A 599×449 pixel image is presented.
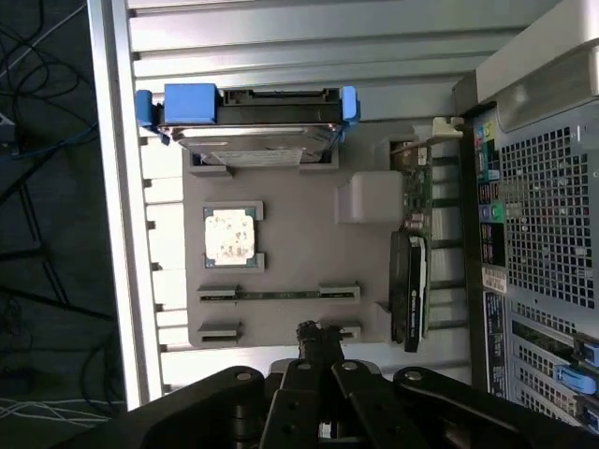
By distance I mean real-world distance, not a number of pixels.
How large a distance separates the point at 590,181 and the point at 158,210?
33.2cm

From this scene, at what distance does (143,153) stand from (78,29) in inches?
43.14

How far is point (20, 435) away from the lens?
3.926 ft

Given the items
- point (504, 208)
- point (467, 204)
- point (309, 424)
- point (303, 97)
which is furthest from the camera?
point (467, 204)

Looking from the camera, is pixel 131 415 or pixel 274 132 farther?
pixel 274 132

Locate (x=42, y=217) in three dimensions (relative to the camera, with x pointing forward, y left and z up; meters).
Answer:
(1.139, 0.799, 0.036)

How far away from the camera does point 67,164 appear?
44.76 inches

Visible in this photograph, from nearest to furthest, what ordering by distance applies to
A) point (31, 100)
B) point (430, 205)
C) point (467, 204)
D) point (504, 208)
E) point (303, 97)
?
1. point (303, 97)
2. point (430, 205)
3. point (504, 208)
4. point (467, 204)
5. point (31, 100)

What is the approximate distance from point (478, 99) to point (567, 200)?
11.1 cm

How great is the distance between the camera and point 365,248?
0.34m

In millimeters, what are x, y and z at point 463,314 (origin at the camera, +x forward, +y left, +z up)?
(355, -160, -83)

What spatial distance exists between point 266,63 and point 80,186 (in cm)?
102.4

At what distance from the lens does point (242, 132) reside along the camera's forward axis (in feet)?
0.65

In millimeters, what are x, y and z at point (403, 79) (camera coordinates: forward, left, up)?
(345, -99, 141)

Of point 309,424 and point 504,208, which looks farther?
point 504,208

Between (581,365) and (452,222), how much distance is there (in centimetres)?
15.8

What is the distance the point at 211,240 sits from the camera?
329 millimetres

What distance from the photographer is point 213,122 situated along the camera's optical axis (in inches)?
7.51

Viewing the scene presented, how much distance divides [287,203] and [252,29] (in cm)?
16.7

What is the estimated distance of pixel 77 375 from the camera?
3.879ft

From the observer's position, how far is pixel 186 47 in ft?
1.13

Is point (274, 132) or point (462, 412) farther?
point (274, 132)

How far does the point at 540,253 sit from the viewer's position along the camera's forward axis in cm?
26.0
